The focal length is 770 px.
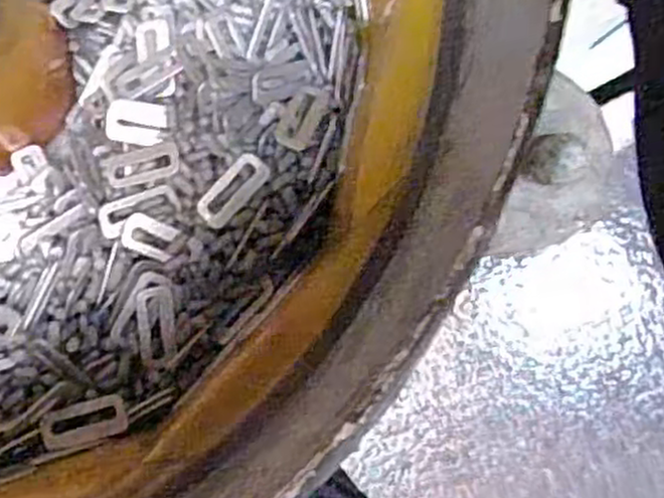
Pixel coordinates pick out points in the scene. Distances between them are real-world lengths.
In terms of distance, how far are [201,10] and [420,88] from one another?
0.23 metres

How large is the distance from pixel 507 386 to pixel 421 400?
172 mm

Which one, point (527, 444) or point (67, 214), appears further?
point (527, 444)

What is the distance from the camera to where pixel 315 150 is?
0.57m

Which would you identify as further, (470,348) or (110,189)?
(470,348)

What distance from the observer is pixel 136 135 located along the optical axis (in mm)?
565

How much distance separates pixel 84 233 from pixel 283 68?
0.20 meters

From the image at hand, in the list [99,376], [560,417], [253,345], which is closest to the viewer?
[253,345]

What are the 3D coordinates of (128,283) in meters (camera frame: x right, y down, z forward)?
(-0.148, 0.025, 0.548)

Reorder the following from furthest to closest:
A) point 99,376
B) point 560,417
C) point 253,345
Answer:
1. point 560,417
2. point 99,376
3. point 253,345

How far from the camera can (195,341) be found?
55.7 centimetres

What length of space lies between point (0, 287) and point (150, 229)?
0.402ft

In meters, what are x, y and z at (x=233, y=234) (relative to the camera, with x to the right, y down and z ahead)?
(-0.072, -0.010, 0.559)

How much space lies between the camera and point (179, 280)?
55.4 centimetres

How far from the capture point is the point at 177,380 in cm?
55.5

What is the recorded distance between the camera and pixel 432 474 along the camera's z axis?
1563 mm

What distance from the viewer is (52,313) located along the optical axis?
54.5 cm

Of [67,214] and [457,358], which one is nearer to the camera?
[67,214]

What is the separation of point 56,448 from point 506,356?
3.899ft

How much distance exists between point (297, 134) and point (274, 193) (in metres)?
0.05

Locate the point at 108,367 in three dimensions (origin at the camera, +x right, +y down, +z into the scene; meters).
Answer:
(-0.161, 0.086, 0.546)

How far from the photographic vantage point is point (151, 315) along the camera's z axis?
1.805 ft

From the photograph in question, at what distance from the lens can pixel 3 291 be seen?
1.813 ft
